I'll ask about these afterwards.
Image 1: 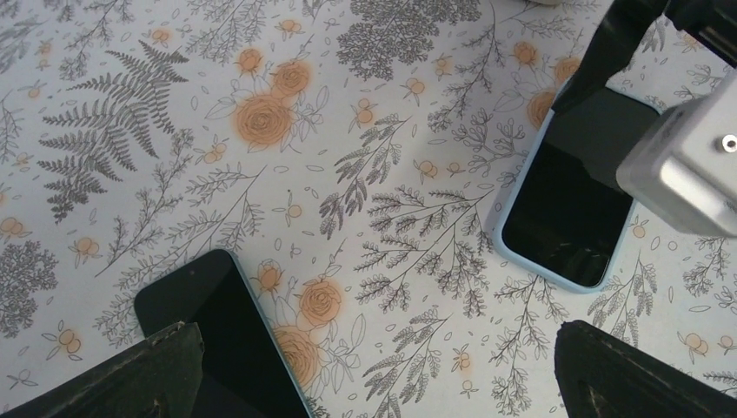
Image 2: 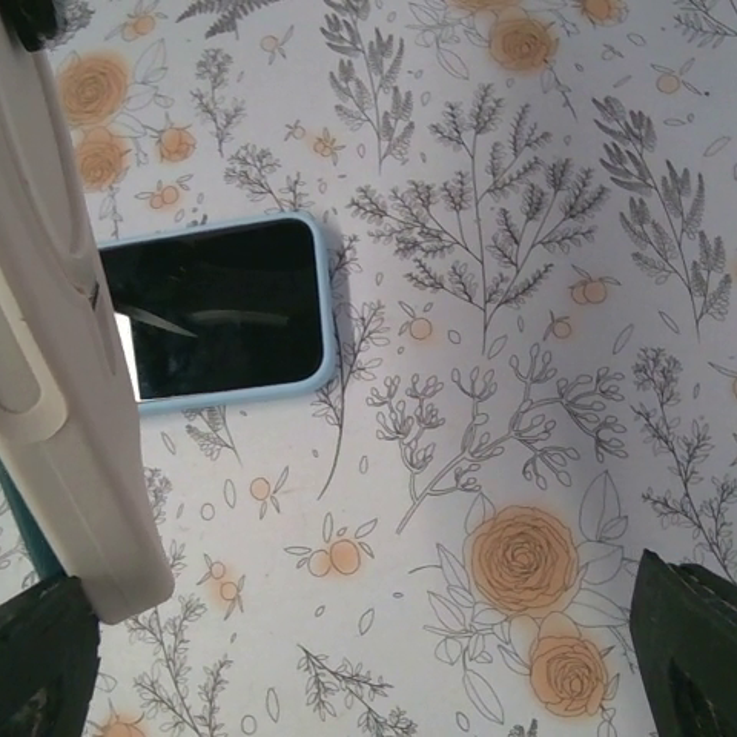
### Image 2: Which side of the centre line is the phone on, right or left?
Left.

